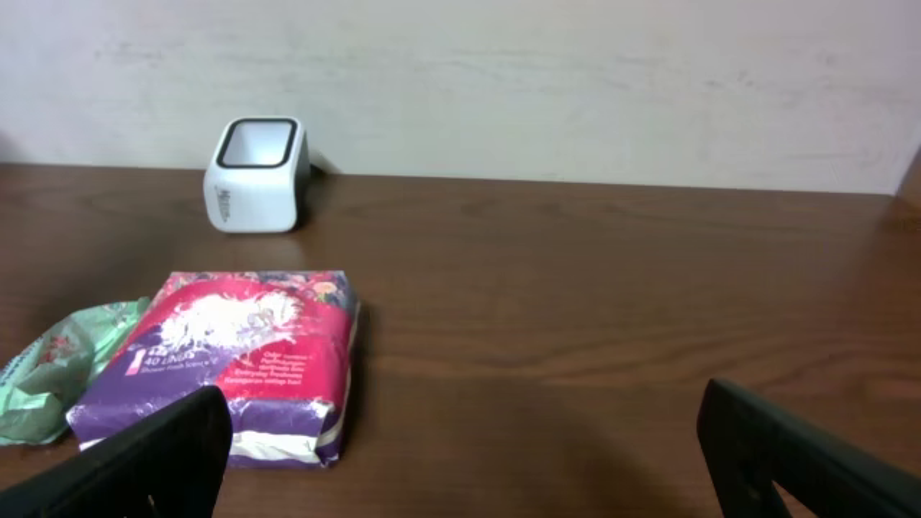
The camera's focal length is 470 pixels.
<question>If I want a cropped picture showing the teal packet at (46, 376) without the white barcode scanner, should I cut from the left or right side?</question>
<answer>Right</answer>
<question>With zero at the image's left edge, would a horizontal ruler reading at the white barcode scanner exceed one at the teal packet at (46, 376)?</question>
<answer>Yes</answer>
